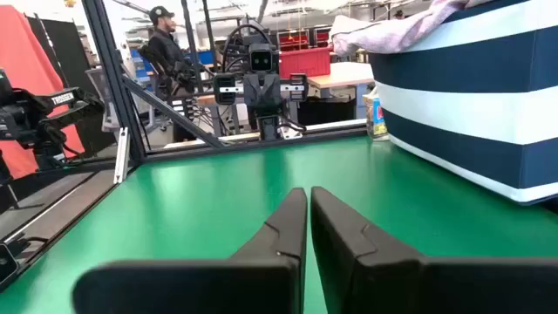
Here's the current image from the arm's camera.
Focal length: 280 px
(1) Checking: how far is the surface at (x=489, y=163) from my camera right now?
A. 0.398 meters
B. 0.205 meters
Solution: A.
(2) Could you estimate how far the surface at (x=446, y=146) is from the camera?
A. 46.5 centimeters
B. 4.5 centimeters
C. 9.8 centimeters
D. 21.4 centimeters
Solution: A.
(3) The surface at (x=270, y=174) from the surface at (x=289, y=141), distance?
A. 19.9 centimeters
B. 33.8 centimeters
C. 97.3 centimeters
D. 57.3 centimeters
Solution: A.
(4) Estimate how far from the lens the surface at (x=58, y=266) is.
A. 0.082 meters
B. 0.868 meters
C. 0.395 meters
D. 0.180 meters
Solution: C.
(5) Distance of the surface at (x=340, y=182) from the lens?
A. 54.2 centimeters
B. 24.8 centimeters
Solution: A.
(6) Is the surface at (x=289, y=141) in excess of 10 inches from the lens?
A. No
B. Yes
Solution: B.
